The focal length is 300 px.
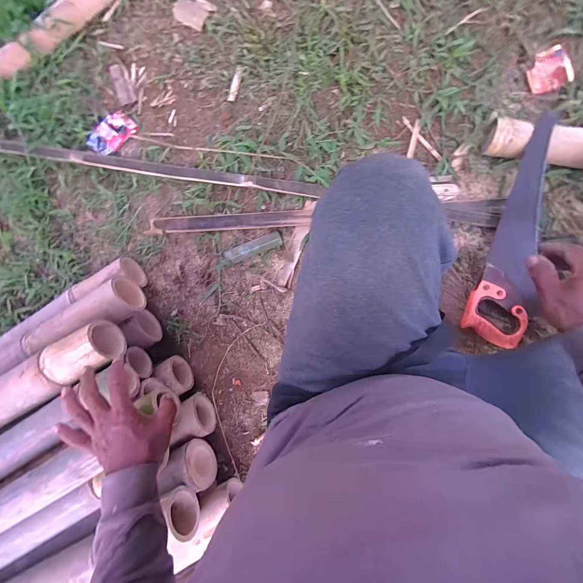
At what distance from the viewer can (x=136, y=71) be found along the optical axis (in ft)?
2.574

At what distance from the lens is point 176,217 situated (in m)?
0.702

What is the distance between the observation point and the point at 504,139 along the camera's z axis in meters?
0.606

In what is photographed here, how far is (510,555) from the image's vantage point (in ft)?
0.501

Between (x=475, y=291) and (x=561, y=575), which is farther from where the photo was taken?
(x=475, y=291)

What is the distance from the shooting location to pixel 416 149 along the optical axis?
68.2 centimetres

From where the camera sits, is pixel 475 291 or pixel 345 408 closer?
pixel 345 408

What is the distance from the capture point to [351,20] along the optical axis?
0.698 meters

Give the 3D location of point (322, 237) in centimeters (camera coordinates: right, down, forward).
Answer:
(2.9, -4.9, 27.3)

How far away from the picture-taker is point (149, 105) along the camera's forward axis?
2.530 feet

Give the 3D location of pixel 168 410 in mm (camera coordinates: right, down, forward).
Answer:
(-180, 174, 432)

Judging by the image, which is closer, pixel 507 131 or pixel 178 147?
pixel 507 131

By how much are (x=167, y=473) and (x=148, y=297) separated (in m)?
0.384

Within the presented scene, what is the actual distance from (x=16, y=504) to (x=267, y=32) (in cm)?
108.5

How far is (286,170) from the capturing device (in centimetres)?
70.3

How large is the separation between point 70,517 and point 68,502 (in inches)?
2.14

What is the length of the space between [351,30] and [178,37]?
0.444 meters

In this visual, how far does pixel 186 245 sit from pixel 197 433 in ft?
1.388

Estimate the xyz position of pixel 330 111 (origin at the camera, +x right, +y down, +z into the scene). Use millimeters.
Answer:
(93, -434, 714)

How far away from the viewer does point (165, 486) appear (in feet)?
1.783

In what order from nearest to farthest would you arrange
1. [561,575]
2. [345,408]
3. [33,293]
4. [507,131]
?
1. [561,575]
2. [345,408]
3. [507,131]
4. [33,293]

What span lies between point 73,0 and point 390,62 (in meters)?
0.850

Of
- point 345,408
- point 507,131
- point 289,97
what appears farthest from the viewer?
point 289,97
